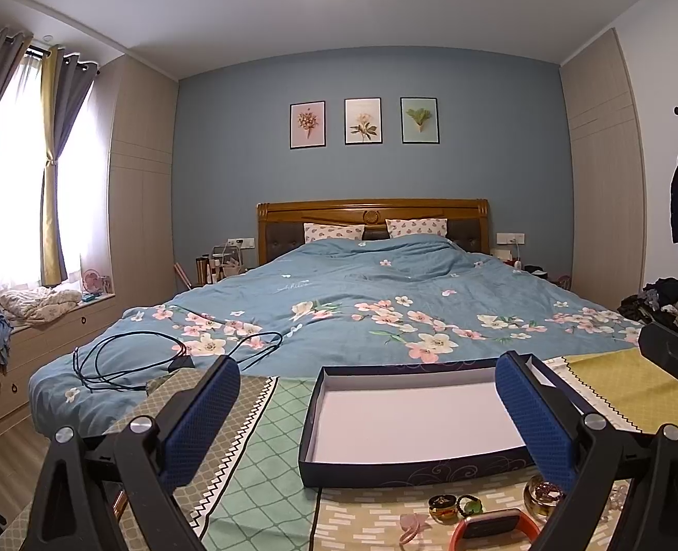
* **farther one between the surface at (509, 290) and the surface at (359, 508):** The surface at (509, 290)
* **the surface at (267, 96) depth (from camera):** 240.1 centimetres
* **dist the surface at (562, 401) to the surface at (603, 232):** 257.8 centimetres
